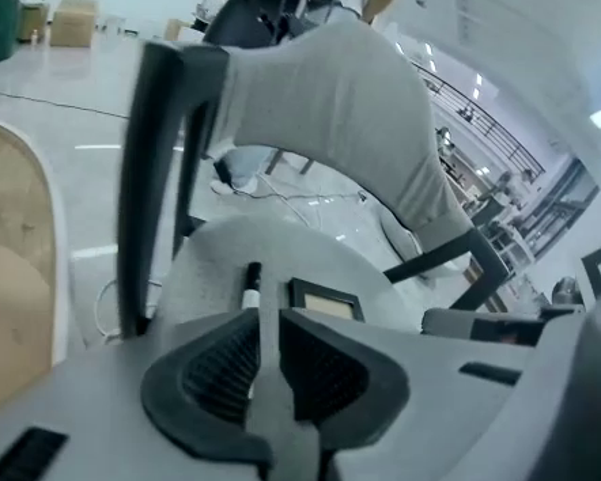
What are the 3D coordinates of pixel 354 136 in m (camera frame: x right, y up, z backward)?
(0.108, 0.195, -0.360)

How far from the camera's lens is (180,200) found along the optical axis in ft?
0.723

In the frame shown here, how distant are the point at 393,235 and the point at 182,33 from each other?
382.6 cm

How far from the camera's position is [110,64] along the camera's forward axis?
107.2 centimetres

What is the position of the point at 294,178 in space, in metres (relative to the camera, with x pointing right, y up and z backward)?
(-0.040, 0.462, -1.487)

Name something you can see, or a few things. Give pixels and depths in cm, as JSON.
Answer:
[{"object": "marker", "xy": [252, 283], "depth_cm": 21.8}]

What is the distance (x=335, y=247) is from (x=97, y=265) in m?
0.667

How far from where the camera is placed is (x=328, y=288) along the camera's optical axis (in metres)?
0.282

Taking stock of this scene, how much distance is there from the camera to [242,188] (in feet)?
3.310

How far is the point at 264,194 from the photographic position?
1151 mm

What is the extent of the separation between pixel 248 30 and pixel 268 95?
524 mm

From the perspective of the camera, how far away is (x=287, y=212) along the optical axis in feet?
3.848

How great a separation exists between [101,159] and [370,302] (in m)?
1.114

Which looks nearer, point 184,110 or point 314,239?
point 184,110

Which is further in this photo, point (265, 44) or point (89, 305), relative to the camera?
point (265, 44)

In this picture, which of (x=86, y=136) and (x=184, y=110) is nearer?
(x=184, y=110)

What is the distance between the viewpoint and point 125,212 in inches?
3.21

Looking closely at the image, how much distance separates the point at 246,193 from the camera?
1.048 meters
